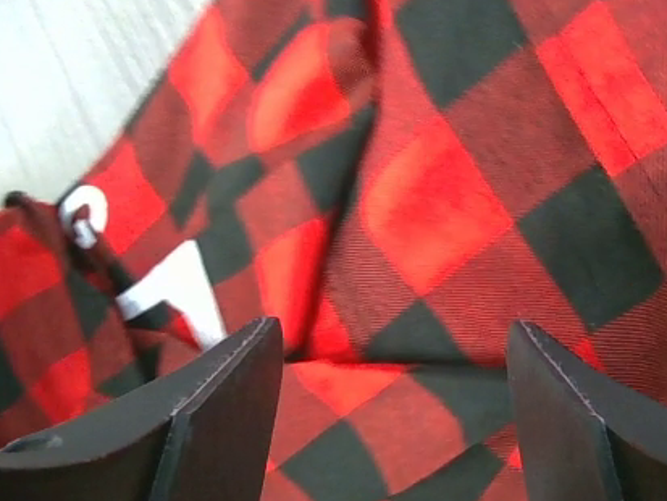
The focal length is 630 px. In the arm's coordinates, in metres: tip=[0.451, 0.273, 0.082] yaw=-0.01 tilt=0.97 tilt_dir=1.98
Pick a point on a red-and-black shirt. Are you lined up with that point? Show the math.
Red-and-black shirt: at (498, 147)
Spot straight below the gripper: (473, 317)
Error right in the picture: about 0.007 m
Error up in the picture: about 0.050 m
Picture right, in the arm's axes = (cos(yaw), sin(yaw)) = (cos(-0.01), sin(-0.01)) = (1.000, -0.010)
Picture up, in the arm's axes = (-sin(yaw), cos(yaw)) = (0.010, 1.000)
Move = error right * picture right + error up * picture up = 0.007 * (1.000, -0.010) + 0.050 * (0.010, 1.000) = (0.007, 0.050) m
New position = tip + move = (0.451, 0.273) + (0.007, 0.050) = (0.458, 0.323) m
Length of the move = sqrt(0.007^2 + 0.050^2) = 0.050 m
Lined up (within 0.02 m)? 0.050 >= 0.02, so no
